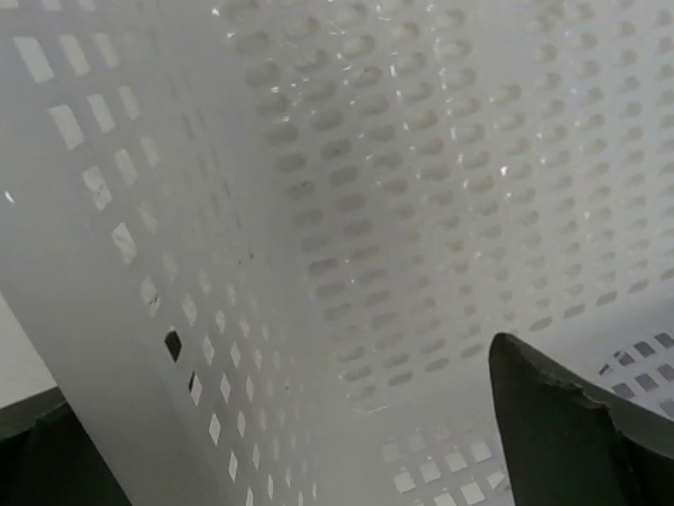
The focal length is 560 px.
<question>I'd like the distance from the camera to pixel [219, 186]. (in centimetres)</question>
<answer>18.7</answer>
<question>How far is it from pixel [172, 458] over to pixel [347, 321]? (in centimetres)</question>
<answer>13.3</answer>
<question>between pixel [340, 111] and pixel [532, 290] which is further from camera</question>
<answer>pixel [532, 290]</answer>
